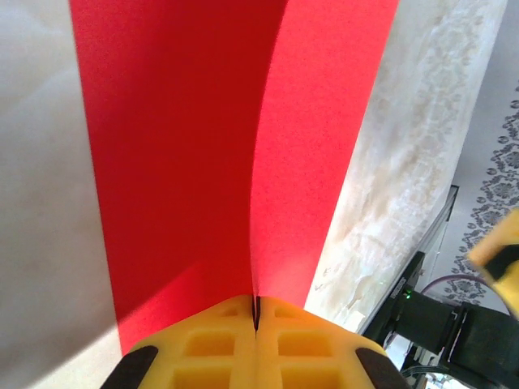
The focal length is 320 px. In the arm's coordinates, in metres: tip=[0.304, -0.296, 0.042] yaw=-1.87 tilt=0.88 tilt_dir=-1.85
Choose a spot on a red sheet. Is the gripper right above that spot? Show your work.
Red sheet: at (175, 70)
Spot straight below the gripper: (196, 275)
Gap right in the image ≈ -0.001 m
Gap up in the image ≈ 0.066 m
Image right, in the arm's axes = (cos(yaw), sin(yaw)) = (cos(-1.87), sin(-1.87)) = (-0.295, -0.956)
Image up, in the arm's axes = (-sin(yaw), cos(yaw)) = (0.956, -0.295)
Move = gap right × image right + gap up × image up = -0.001 × (-0.295, -0.956) + 0.066 × (0.956, -0.295) = (0.063, -0.019) m
Goal = tip + move = (0.304, -0.296) + (0.063, -0.019) = (0.367, -0.315) m
Length of the move = √(0.063² + (-0.019)²) = 0.066 m
Lined up (within 0.02 m)? 0.066 ≥ 0.02, so no
